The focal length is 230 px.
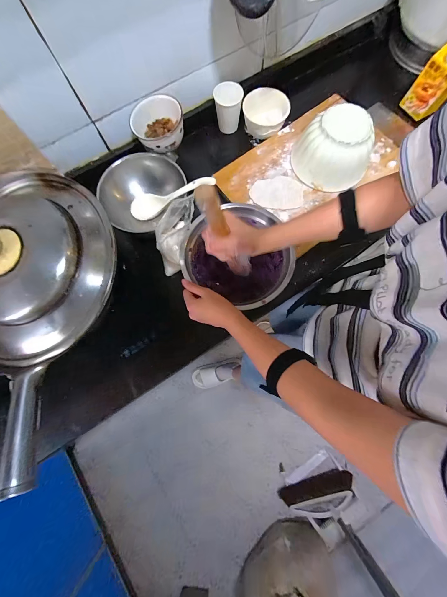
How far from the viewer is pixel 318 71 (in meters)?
0.71

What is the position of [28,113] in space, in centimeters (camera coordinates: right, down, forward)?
(-36.4, -34.4, 42.7)

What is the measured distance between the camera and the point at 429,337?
20.3 cm

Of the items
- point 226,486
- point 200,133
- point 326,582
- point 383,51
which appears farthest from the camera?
point 226,486

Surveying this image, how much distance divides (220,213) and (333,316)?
252mm

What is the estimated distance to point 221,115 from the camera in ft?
1.93

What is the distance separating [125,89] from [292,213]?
444mm

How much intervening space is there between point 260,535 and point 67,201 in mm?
1404

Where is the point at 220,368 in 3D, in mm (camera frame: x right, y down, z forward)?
(-16, 368, 1210)

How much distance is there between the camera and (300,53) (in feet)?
2.08

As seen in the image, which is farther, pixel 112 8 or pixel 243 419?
pixel 243 419

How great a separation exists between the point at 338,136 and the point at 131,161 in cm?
44.7

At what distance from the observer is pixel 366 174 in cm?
59.8

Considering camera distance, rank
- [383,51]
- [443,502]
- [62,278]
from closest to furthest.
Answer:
[443,502] → [62,278] → [383,51]

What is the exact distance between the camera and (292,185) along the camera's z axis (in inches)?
22.44

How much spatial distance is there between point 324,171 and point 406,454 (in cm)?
57.1

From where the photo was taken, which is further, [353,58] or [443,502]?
[353,58]

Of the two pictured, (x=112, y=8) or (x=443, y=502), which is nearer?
(x=443, y=502)

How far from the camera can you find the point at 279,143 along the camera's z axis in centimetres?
60.6

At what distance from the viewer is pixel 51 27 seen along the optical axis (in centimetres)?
35.6

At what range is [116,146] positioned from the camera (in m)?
0.57

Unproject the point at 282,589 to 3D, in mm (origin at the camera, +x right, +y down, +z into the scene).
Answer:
(214, 1063, 838)

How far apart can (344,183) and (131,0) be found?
52.6 cm
